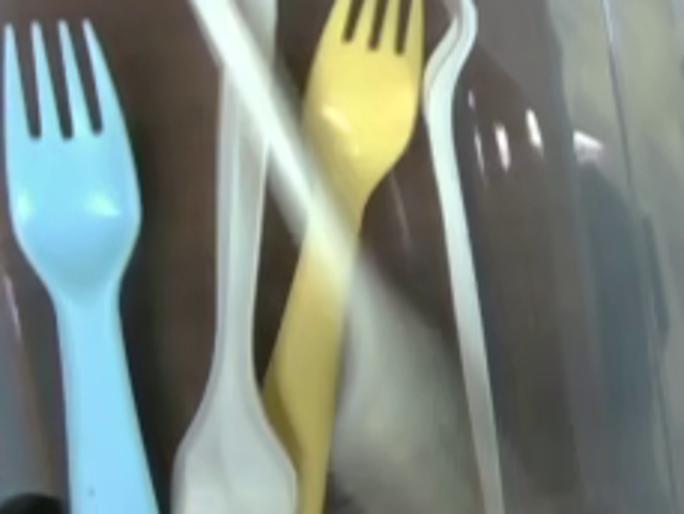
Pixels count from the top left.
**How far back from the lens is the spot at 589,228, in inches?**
10.1

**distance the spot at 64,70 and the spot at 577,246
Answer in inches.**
5.2

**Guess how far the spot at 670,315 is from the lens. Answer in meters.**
0.263

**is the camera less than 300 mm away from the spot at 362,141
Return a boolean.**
true

